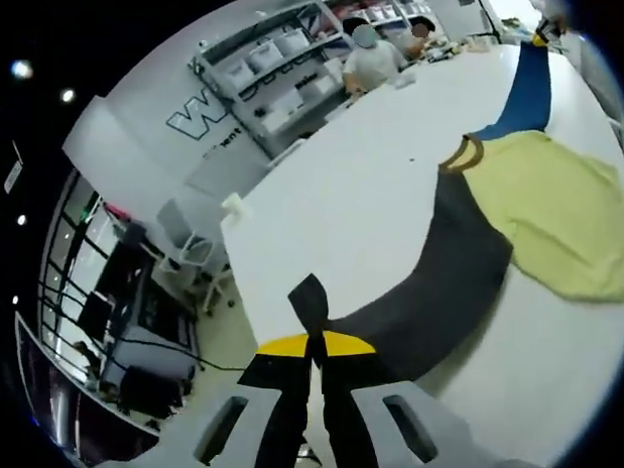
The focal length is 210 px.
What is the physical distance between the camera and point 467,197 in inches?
10.77

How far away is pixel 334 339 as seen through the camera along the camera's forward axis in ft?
0.318

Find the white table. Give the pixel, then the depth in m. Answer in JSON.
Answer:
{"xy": [360, 197], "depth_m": 0.435}

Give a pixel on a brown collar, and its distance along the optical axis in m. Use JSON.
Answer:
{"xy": [463, 156], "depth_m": 0.326}

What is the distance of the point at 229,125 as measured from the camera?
6.797 ft

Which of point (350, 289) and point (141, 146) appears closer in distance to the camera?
point (350, 289)

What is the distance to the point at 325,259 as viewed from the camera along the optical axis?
1.253ft

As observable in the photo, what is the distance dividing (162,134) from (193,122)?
37.0 centimetres

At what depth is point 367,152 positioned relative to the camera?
1.758 feet

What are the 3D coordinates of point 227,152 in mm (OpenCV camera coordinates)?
(-498, -476, 1126)

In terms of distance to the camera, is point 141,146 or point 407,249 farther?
point 141,146

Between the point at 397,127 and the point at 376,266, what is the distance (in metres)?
0.456

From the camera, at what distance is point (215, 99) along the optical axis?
1873mm

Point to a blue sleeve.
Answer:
(527,96)

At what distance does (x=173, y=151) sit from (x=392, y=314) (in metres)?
2.497

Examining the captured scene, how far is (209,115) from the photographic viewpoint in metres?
1.918

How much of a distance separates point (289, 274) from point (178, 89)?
251.3cm

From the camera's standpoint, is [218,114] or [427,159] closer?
[427,159]

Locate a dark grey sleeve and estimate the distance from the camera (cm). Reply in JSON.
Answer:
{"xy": [452, 267], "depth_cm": 23.4}

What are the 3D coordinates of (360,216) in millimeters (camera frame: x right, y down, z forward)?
(92, -34, 401)

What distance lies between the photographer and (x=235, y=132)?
2.132 meters
